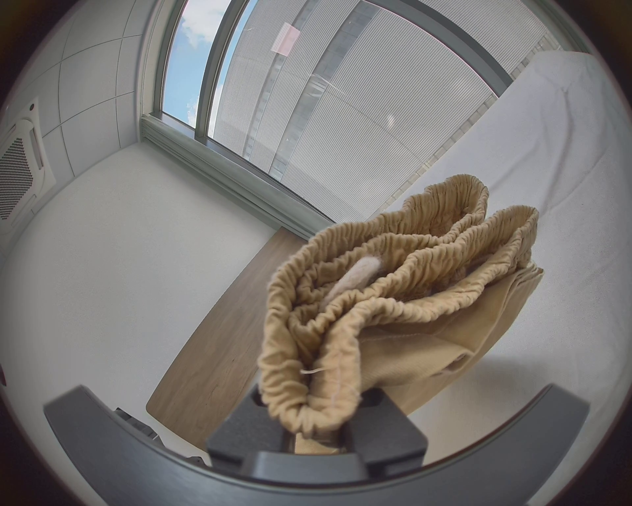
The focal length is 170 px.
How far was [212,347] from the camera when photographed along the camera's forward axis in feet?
2.413

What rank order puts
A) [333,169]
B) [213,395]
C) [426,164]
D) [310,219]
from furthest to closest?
[310,219], [333,169], [426,164], [213,395]

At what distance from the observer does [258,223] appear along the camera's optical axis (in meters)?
1.387

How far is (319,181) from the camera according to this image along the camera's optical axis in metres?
1.173

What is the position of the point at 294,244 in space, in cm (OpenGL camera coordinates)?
(-16.1, 6.9, -131.5)

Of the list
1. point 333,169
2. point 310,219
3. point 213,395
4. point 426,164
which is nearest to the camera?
point 213,395

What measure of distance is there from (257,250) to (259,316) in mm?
508

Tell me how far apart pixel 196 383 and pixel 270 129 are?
1.601m

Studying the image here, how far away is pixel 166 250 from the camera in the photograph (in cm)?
89.5

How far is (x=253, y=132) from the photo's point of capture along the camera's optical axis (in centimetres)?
108.6

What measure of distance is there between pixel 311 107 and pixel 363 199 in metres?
0.688

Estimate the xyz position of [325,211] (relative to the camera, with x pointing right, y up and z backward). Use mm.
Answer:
(75, 330, -1326)

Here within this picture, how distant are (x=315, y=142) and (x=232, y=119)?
0.735 m

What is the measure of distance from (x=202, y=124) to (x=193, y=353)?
1.698 metres

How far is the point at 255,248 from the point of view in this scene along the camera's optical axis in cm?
124.4

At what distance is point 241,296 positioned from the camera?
0.953 meters

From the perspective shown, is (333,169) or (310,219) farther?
(310,219)

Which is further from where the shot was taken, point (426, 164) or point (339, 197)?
point (339, 197)

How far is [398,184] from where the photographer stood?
957 mm

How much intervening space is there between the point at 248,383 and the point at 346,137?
148.0 centimetres

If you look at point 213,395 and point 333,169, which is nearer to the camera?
point 213,395

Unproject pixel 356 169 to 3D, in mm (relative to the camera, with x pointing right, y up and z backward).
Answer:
(265, 540, -1018)

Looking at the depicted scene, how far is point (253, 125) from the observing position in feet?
3.419
